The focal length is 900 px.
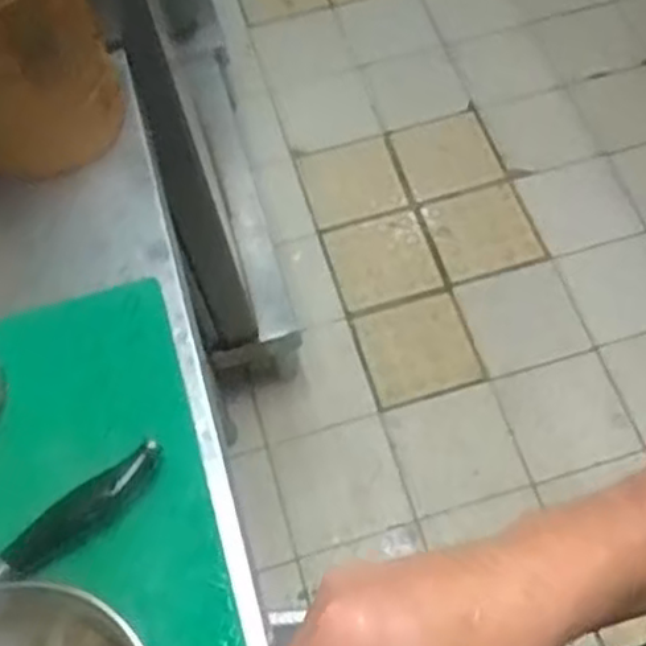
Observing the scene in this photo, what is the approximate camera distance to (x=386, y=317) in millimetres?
1673

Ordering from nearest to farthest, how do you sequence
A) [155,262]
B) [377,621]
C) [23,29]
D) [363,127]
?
[377,621]
[23,29]
[155,262]
[363,127]

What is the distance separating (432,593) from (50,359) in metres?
0.427

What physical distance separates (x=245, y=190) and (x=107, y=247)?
0.978 meters

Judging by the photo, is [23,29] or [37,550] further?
[23,29]

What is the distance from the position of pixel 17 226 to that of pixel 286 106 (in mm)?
1137

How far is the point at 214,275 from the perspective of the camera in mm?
1346

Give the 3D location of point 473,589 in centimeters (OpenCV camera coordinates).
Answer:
(5.9, 10.3, 34.5)

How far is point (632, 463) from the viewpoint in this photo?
1482 millimetres

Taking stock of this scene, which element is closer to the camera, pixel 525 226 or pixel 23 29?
pixel 23 29

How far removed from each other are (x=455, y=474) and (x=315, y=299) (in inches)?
16.37

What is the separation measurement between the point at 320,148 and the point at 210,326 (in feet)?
2.030

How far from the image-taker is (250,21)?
2.084 metres

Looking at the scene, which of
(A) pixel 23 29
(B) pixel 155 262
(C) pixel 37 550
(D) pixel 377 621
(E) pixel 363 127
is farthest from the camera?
(E) pixel 363 127

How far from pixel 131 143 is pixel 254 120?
1047 millimetres

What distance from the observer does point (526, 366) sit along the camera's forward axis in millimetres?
1590

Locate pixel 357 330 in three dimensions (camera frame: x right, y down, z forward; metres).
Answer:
(0.065, 0.014, 1.662)

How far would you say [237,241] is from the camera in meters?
1.650

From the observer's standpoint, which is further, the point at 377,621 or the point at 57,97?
the point at 57,97

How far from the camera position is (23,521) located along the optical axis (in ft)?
2.006

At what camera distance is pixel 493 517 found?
1.475 meters

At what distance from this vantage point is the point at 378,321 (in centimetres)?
167.1

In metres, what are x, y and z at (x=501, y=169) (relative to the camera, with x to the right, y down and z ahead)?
(0.370, -0.316, 1.838)
